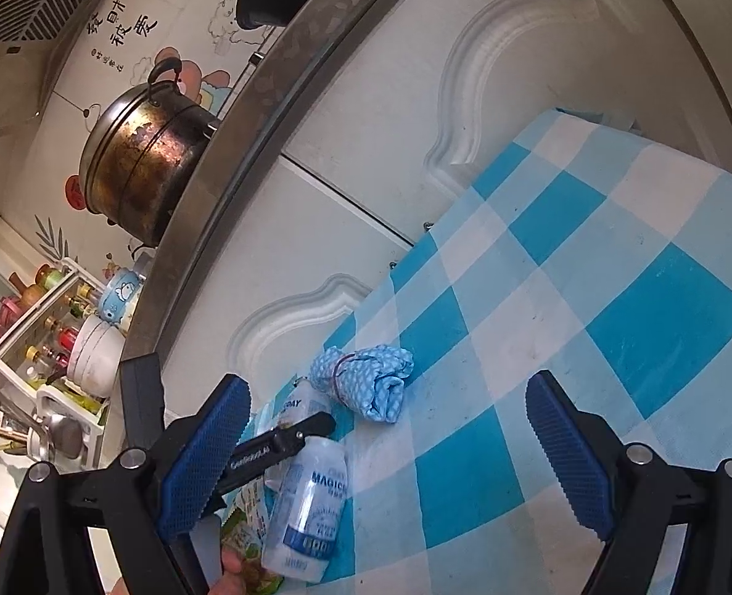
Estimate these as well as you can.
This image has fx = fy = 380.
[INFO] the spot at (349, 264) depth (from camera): 0.379 meters
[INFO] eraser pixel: can't see any eraser
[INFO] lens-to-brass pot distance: 0.469 meters
